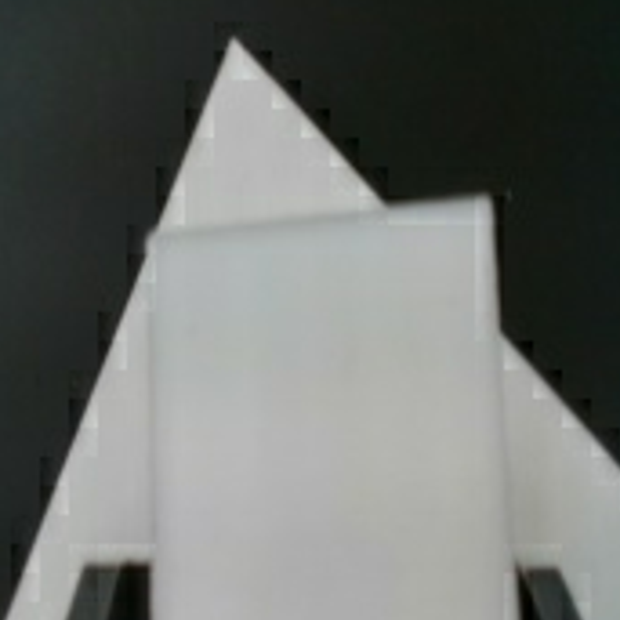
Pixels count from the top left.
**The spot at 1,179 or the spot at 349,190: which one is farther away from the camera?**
spot at 1,179

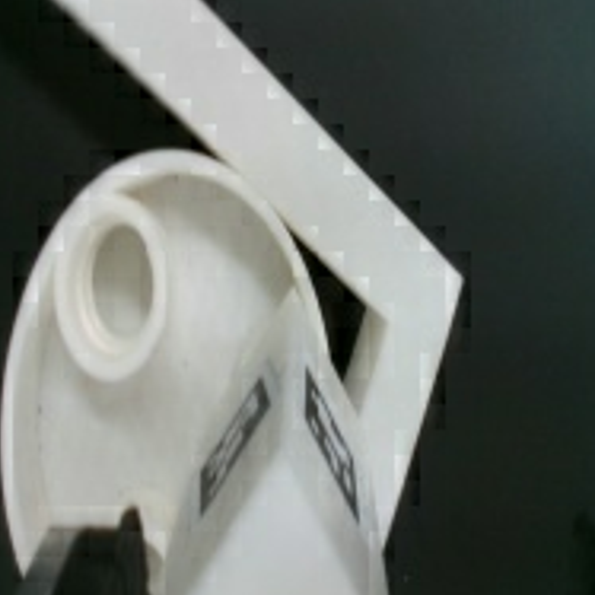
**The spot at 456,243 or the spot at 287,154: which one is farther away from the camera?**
spot at 456,243

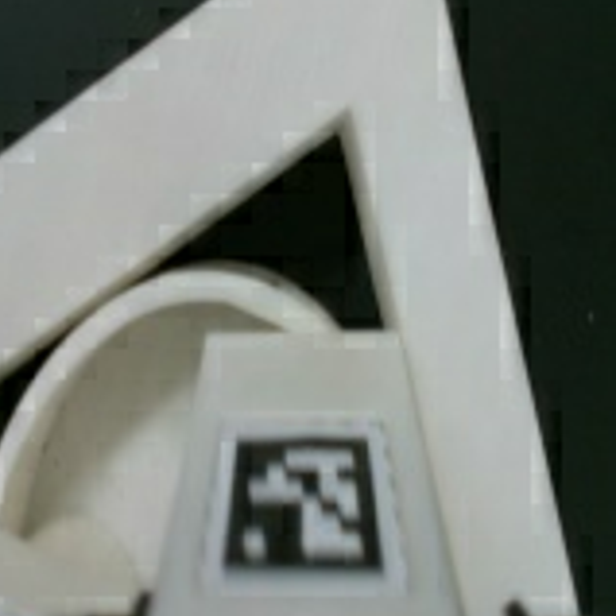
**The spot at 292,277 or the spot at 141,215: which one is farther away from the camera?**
spot at 292,277

